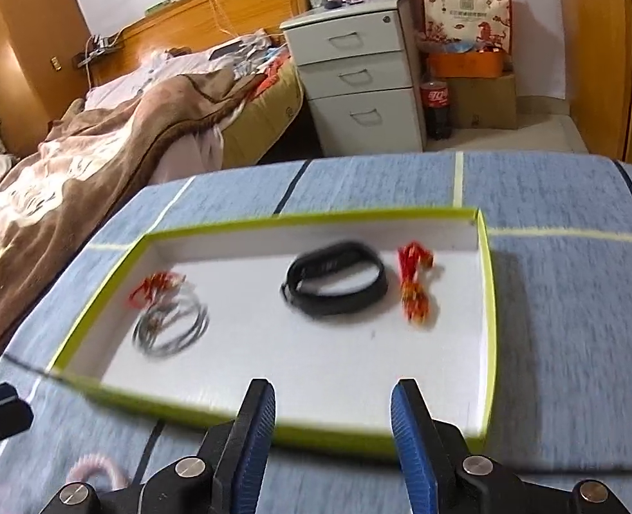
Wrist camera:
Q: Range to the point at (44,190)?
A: About 1.00 m
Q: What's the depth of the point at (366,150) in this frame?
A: About 1.44 m
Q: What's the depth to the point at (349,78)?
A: About 1.25 m
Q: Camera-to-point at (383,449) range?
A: About 0.16 m
